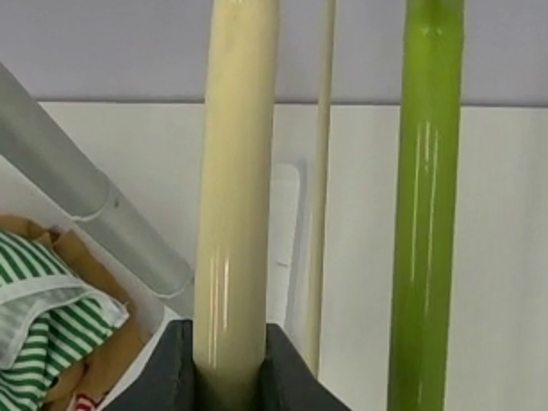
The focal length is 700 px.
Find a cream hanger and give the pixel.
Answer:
[247, 208]

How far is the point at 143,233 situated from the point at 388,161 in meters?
0.377

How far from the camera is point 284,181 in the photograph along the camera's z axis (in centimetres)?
63.2

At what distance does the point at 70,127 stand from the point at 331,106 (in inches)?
10.98

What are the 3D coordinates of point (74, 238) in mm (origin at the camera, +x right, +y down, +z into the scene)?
(-169, 28, 582)

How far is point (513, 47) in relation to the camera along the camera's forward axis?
55.9cm

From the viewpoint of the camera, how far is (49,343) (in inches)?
20.24

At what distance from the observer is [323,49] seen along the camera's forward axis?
23.01 inches

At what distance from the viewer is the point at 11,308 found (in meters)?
0.516

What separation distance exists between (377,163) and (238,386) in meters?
0.538

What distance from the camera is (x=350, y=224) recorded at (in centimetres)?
61.6

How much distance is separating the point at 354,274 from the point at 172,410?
51.0 centimetres

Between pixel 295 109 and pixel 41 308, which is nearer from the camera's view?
pixel 41 308

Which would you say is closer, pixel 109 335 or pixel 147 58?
pixel 109 335

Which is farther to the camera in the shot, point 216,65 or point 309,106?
point 309,106

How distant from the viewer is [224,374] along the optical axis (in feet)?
0.361

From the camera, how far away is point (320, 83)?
2.084ft

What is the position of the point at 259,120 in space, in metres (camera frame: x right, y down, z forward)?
(-0.003, -0.014, 0.119)
